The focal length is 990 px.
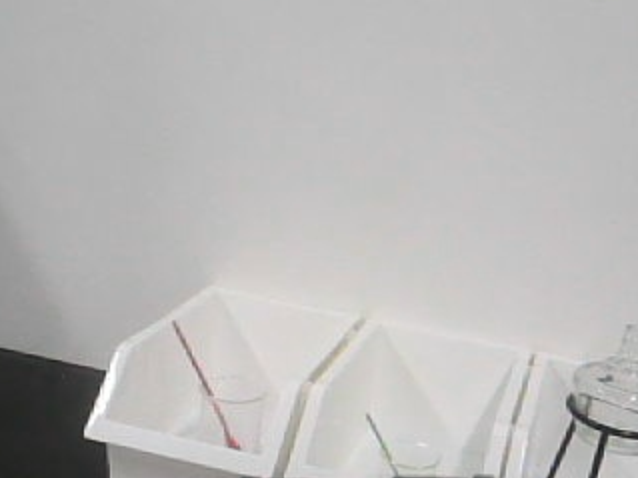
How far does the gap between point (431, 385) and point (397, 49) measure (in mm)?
302

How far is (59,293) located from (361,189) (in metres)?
0.334

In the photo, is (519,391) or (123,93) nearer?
(519,391)

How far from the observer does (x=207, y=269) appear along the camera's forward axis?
948 mm

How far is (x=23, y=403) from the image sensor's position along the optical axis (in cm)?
91.7

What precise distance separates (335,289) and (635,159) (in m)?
0.291

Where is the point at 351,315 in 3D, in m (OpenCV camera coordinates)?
(0.030, 0.072, 0.916)

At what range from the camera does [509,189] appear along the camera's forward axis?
33.29 inches

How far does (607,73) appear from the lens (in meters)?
0.801

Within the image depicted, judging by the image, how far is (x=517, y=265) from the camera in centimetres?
86.0

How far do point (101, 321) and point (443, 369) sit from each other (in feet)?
1.144

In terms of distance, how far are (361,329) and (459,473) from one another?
0.508 ft

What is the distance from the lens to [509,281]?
0.865 meters

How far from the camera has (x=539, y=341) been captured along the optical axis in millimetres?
872

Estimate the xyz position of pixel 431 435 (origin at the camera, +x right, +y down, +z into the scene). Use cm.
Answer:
(10.2, 18.0, 89.0)

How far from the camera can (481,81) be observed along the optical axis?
32.79 inches

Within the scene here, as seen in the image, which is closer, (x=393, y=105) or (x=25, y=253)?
(x=393, y=105)

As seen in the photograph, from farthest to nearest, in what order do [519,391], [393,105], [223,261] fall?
[223,261] > [393,105] > [519,391]

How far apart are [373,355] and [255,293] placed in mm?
140

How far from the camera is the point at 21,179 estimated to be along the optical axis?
0.981m

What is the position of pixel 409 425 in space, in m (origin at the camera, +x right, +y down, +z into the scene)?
(0.082, 0.171, 0.891)

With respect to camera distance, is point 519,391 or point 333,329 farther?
point 333,329

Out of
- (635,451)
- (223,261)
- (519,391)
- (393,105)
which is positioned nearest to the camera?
(635,451)
